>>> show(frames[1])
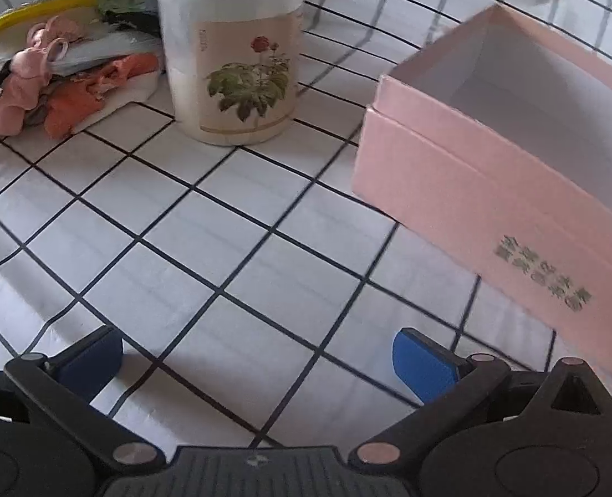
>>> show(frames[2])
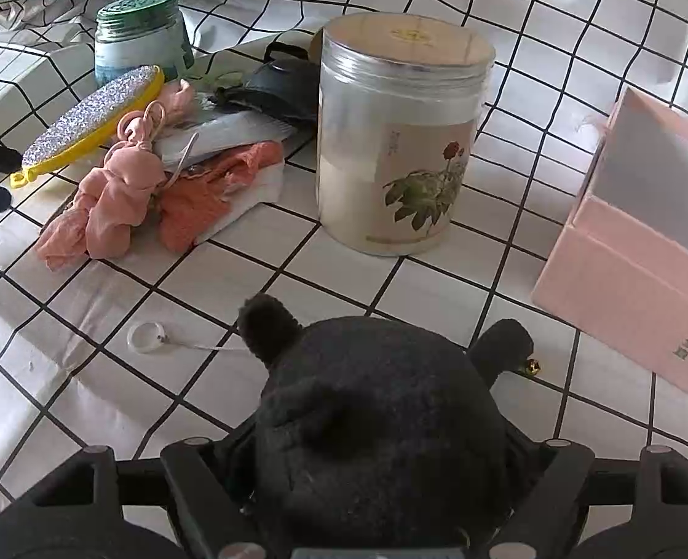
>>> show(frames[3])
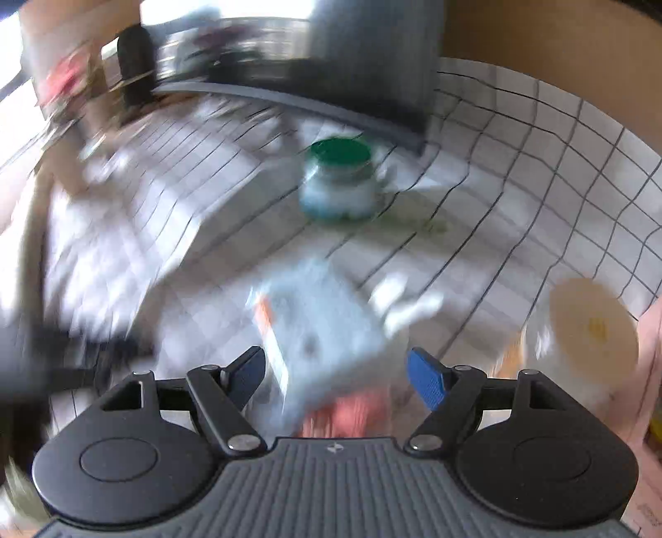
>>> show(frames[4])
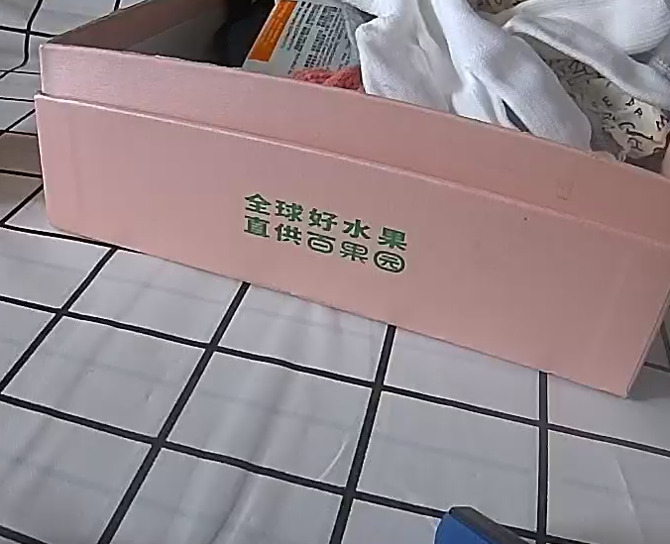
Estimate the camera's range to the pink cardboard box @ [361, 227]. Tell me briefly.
Estimated at 8.1 inches.
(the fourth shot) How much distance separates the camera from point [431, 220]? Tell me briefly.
Looks like 7.8 inches.
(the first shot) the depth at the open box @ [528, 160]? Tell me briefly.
5.2 inches.
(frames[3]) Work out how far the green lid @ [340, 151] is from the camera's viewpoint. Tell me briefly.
Somewhere near 10.7 inches.
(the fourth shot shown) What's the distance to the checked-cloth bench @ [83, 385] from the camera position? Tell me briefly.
It's roughly 7.3 inches from the lens.
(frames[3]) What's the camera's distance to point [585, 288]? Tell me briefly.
Its depth is about 5.4 inches.
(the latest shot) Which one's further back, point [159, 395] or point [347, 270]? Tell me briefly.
It's point [347, 270].
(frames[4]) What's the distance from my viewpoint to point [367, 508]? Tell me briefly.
Roughly 6.4 inches from the viewpoint.
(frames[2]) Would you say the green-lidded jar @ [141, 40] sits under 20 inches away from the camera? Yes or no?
Yes.
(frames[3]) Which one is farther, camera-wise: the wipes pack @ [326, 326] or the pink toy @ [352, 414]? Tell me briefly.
That would be the wipes pack.
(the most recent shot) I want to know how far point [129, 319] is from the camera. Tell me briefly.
8.3 inches.
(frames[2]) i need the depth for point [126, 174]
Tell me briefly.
Approximately 7.7 inches.
